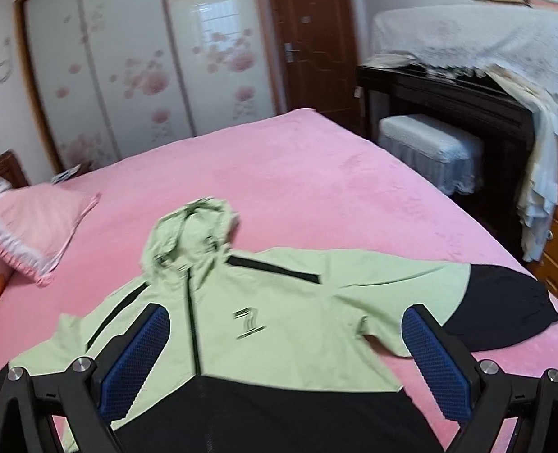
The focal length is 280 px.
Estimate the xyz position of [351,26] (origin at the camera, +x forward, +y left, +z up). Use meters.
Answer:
(2.352, -0.778, 2.176)

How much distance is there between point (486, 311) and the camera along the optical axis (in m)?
0.348

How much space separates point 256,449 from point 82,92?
2543mm

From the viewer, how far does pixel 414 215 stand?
1.960ft

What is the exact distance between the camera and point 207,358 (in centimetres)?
39.6

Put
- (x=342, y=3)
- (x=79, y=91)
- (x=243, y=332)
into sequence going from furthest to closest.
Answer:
(x=342, y=3), (x=79, y=91), (x=243, y=332)

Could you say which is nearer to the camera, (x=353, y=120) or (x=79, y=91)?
(x=79, y=91)

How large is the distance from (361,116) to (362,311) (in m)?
2.883

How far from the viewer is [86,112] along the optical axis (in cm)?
177.4

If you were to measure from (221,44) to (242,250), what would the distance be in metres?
1.907

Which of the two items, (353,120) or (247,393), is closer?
(247,393)

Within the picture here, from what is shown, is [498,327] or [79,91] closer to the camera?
[498,327]

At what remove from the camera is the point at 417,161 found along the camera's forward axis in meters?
1.349

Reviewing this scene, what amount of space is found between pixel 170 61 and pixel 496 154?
2.280 metres

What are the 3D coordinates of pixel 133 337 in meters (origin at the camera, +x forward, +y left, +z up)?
(0.081, 0.051, -0.039)

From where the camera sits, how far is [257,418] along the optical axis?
0.991 ft

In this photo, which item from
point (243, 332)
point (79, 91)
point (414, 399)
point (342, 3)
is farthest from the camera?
point (342, 3)

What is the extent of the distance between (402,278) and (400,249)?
0.088m

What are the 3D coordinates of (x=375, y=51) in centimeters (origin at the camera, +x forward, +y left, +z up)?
(169.2, -72.6, 132.7)

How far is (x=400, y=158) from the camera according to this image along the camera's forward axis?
1495 mm

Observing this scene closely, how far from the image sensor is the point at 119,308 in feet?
1.606

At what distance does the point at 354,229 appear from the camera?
59.7cm

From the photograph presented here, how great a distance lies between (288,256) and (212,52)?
195.1 centimetres
